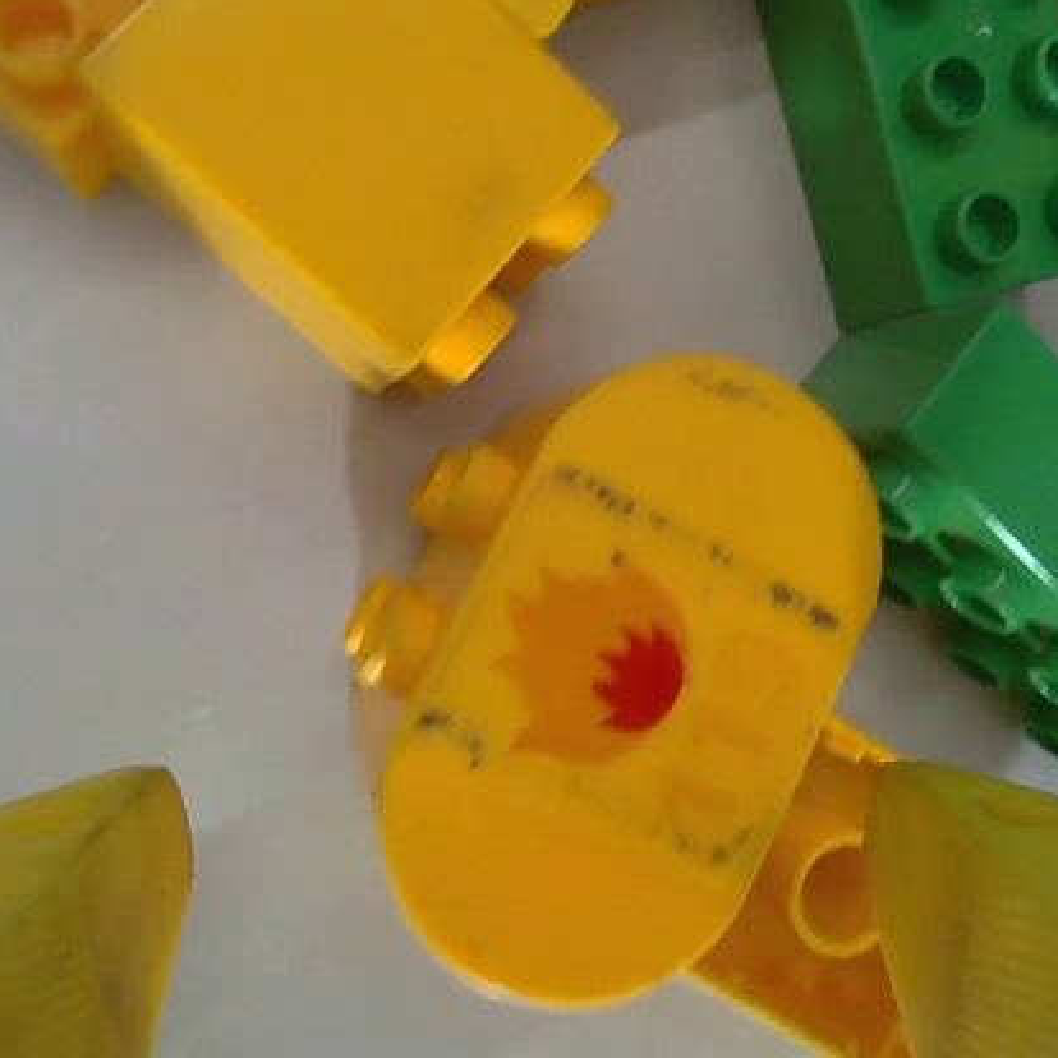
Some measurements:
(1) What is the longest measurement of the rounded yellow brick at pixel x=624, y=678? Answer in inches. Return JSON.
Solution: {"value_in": 2.4}
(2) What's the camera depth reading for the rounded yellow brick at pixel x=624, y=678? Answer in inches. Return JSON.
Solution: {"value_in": 3.7}
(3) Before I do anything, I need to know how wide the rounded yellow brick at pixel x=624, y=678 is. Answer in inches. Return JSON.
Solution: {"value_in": 1.6}
